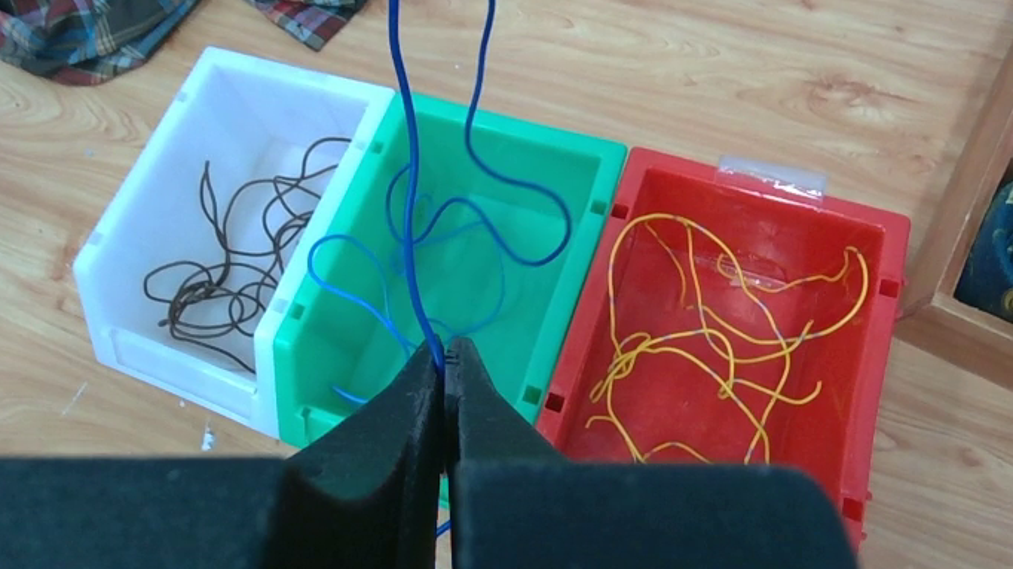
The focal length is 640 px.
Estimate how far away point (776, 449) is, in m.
0.294
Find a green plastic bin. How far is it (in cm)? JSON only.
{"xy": [339, 351], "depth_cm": 32.4}
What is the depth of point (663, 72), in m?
0.399
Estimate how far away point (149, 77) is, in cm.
46.3
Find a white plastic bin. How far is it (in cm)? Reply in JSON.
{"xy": [256, 106], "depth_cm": 38.0}
